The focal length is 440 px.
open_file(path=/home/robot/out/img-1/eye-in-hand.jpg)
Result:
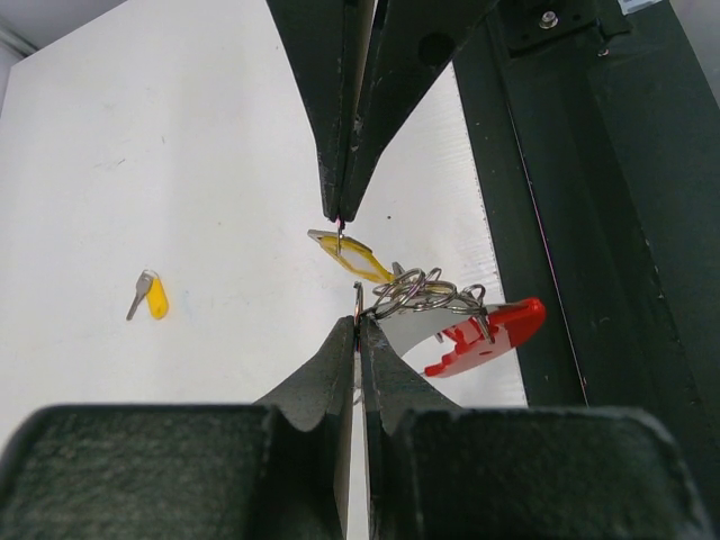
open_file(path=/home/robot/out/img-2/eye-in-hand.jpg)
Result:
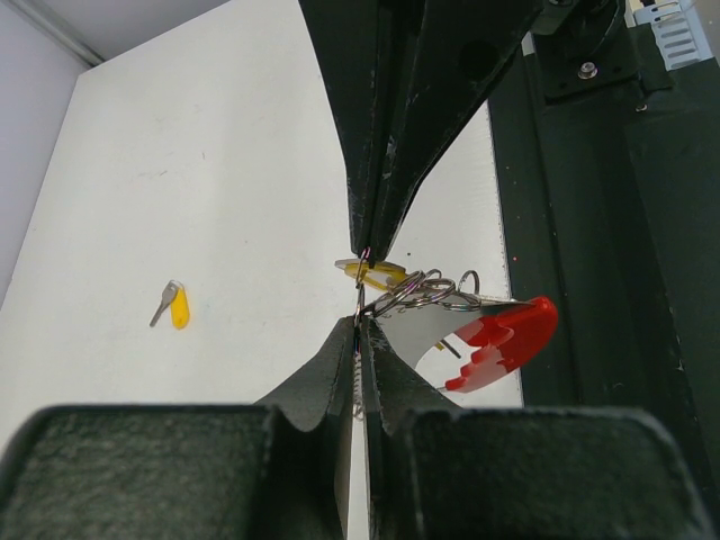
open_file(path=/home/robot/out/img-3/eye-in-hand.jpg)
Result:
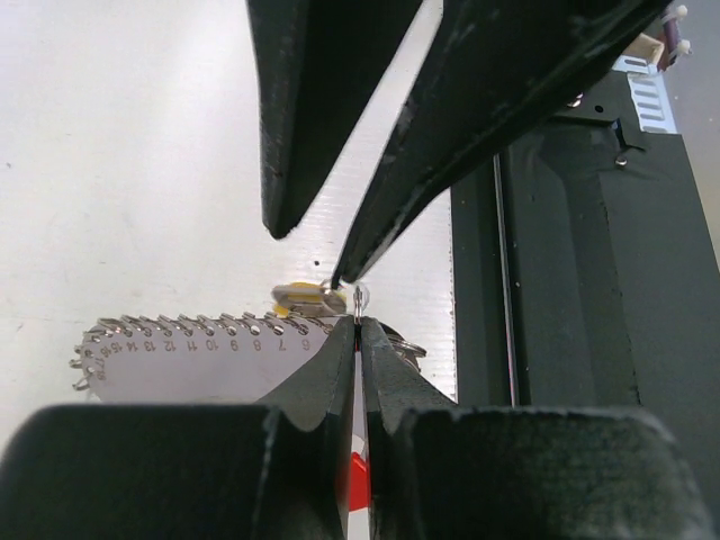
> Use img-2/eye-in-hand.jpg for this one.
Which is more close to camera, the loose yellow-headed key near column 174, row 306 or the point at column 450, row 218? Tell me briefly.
The point at column 450, row 218.
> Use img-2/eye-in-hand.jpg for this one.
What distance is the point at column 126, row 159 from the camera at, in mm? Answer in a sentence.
It's 621 mm away.
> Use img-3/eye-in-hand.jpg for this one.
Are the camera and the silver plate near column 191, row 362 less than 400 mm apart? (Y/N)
Y
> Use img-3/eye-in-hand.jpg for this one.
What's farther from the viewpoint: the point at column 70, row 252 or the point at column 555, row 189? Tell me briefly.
The point at column 555, row 189, I'd say.
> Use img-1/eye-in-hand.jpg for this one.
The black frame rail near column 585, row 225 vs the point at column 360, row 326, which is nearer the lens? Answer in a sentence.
The nearer one is the point at column 360, row 326.
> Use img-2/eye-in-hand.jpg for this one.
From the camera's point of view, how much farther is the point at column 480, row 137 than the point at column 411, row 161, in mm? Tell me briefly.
Approximately 278 mm.
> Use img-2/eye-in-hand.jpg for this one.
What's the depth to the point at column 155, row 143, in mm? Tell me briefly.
Looks like 605 mm.
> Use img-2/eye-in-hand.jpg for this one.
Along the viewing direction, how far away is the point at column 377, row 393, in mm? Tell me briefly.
Depth: 85 mm.
